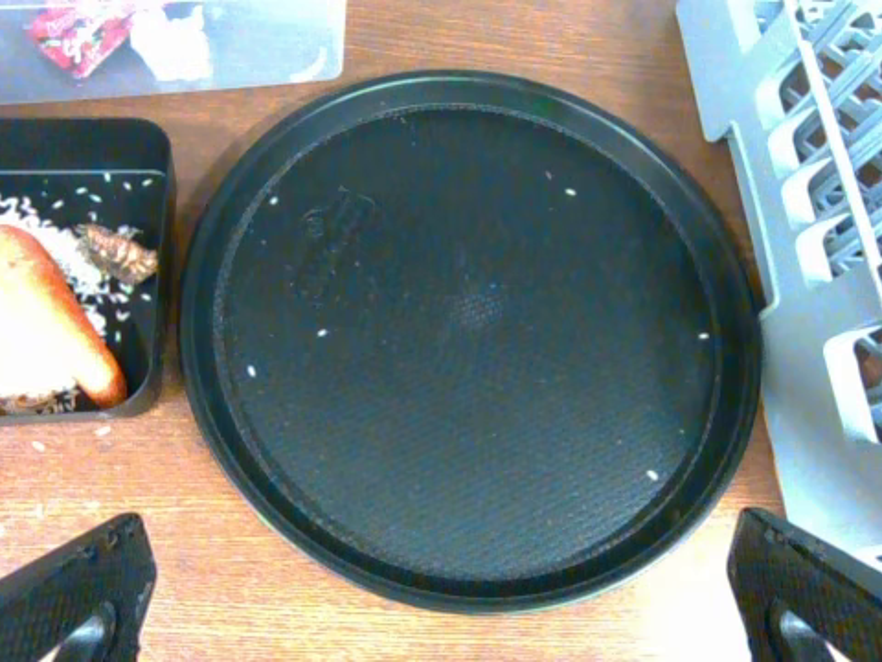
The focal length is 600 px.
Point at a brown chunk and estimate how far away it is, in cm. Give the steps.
Pixel: (120, 252)
Opposite edges: (102, 271), (127, 234)
Apparent span = √((127 - 102)² + (271 - 234)²) = 45 px
Physical span ≈ 2.7 cm
Depth = focal length · physical span / apparent span = 600 · 2.7 / 45 = 36.0 cm
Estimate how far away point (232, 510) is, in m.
0.33
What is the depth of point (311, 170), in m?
0.41
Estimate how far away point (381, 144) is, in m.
0.42
